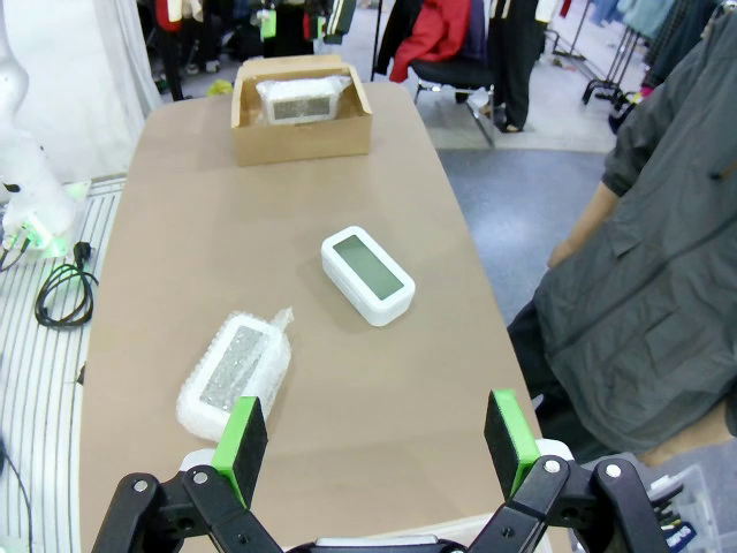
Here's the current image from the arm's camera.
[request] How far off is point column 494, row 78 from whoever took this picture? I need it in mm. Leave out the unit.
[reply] 2127
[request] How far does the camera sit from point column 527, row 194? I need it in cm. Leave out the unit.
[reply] 207.7
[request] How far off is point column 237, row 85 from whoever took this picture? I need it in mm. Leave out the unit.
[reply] 719
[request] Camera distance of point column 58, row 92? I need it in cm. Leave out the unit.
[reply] 133.2
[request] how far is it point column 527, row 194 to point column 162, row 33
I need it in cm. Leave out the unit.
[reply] 199.6
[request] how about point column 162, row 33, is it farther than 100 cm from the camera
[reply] yep
